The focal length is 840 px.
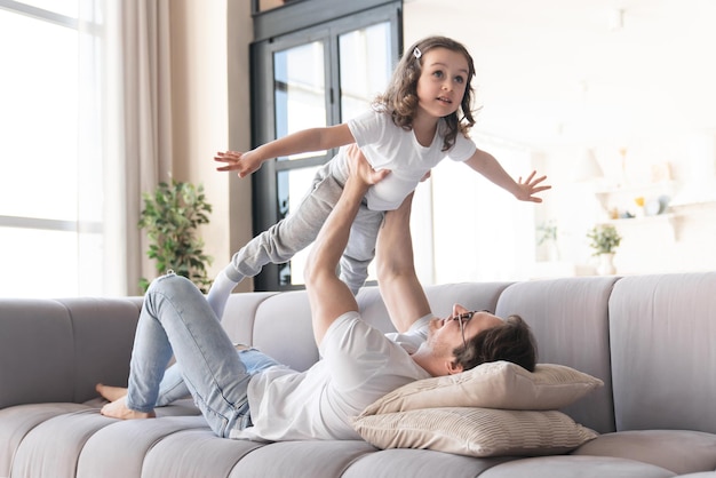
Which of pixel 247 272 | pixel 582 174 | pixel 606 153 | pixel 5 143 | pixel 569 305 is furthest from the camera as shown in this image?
pixel 606 153

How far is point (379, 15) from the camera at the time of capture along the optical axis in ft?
17.2

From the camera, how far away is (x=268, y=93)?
5805mm

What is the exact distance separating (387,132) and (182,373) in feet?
2.80

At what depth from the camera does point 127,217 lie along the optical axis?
552 cm

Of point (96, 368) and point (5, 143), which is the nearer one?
point (96, 368)

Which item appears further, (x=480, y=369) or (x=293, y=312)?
(x=293, y=312)

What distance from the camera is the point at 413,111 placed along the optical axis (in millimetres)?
2266

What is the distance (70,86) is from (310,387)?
4.06 m

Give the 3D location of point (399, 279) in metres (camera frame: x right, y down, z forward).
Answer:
(0.12, 0.11, 2.38)

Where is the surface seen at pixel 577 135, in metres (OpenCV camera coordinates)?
(2.48, -1.17, 9.55)

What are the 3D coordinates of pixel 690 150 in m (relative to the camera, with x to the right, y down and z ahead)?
(3.47, -0.93, 8.81)

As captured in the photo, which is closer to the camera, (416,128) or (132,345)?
(416,128)

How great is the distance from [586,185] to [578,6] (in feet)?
14.1

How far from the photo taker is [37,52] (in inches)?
209

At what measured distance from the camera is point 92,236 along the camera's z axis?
538 cm

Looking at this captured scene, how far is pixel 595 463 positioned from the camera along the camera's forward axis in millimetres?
1482

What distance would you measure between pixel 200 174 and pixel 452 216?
398 centimetres

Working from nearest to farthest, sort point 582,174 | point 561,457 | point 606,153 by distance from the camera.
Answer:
point 561,457, point 582,174, point 606,153

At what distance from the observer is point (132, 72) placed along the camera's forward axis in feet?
18.4

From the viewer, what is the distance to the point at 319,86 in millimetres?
5598

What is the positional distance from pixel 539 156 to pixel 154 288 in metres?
8.36

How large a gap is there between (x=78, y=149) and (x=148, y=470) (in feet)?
12.3
